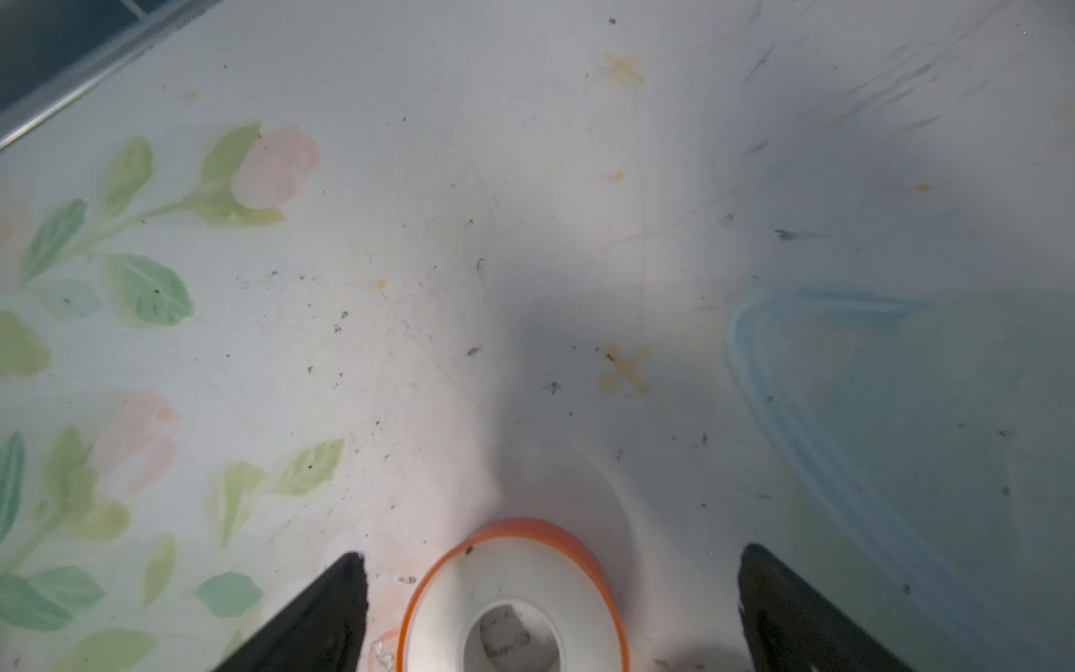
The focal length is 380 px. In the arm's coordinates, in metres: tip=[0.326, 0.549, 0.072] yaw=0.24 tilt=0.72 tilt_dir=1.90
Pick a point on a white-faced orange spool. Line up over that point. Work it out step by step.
White-faced orange spool: at (520, 561)
Spot straight below the gripper: (553, 532)
Offset right in the image ≈ -0.010 m
Offset up in the image ≈ -0.009 m
Image right, in the arm's axes = (cos(yaw), sin(yaw)) = (cos(0.24), sin(0.24)) = (0.971, 0.238)
Image up, in the arm's axes = (-sin(yaw), cos(yaw)) = (-0.238, 0.971)
Move = offset right * image right + offset up * image up = -0.010 * (0.971, 0.238) + (-0.009) * (-0.238, 0.971) = (-0.008, -0.011) m
Goal = tip + move = (0.326, 0.549) + (-0.008, -0.011) = (0.318, 0.538) m
Length of the move = sqrt((-0.008)^2 + (-0.011)^2) = 0.014 m
Lined up to begin with (within 0.02 m)? 0.014 < 0.02, so yes
